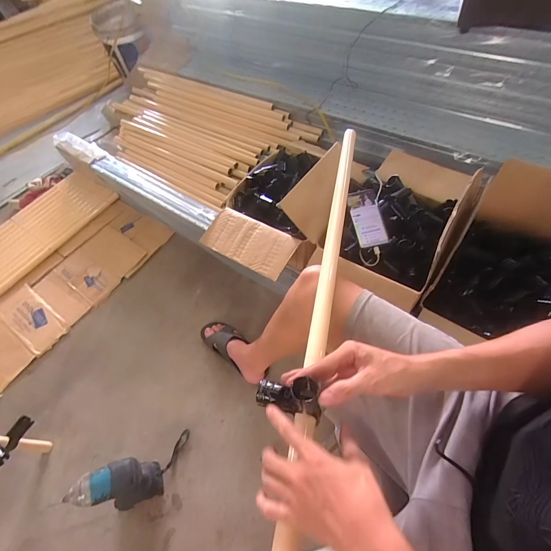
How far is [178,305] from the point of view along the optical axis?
3.634ft

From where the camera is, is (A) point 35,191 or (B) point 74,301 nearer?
(B) point 74,301

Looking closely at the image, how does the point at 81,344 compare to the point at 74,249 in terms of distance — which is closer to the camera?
the point at 81,344

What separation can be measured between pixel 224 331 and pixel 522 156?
1.05 meters

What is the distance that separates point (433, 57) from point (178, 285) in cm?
113.3

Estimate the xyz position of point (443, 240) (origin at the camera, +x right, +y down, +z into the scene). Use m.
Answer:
(0.344, -0.070, 0.679)

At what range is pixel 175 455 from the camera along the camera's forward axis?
83.1 cm

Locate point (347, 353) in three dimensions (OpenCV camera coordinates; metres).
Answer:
(0.089, 0.097, 0.400)

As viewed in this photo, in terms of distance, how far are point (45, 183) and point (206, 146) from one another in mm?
785

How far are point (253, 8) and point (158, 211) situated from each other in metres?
0.82

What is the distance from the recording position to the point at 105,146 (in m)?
1.43

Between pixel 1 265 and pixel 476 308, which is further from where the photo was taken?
pixel 1 265

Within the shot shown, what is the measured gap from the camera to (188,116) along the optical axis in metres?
1.35

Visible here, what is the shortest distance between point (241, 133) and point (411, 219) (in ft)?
2.61

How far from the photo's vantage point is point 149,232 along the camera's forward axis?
124.4cm

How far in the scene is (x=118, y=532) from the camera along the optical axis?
0.75 m

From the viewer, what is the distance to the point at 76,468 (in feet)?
2.69

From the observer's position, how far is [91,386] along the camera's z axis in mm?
950

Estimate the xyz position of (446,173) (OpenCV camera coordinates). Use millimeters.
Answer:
(510, -304, 998)

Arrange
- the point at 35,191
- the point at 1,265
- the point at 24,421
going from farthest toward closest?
1. the point at 35,191
2. the point at 1,265
3. the point at 24,421

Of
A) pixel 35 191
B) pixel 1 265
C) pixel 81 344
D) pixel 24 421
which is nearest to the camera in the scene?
pixel 24 421

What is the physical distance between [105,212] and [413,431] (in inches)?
53.22

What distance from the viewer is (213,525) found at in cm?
75.6
